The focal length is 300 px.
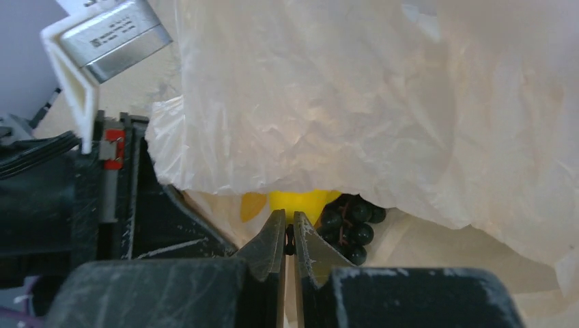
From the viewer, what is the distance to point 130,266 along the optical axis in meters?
0.03

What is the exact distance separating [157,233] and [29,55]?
482mm

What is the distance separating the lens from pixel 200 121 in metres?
0.14

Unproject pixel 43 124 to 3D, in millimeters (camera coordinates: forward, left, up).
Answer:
(458, 394, 68)

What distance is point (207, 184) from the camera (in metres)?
0.14

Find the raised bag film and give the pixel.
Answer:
(341, 102)

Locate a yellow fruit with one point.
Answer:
(296, 200)

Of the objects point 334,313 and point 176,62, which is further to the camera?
point 176,62

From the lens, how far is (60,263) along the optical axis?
0.31 metres

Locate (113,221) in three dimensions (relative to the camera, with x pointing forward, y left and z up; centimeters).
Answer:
(15.2, 9.4, -2.8)

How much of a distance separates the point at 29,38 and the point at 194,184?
1.696 ft

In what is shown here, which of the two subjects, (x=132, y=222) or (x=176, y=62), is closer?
(x=132, y=222)

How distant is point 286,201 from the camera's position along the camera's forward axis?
0.473 feet

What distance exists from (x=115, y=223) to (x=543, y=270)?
0.29 metres

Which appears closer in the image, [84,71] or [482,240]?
[84,71]

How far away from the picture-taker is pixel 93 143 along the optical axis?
137 mm

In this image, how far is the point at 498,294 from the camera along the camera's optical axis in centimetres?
3.1

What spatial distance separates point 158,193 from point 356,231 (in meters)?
0.16

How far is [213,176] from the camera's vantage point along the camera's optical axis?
0.14 metres
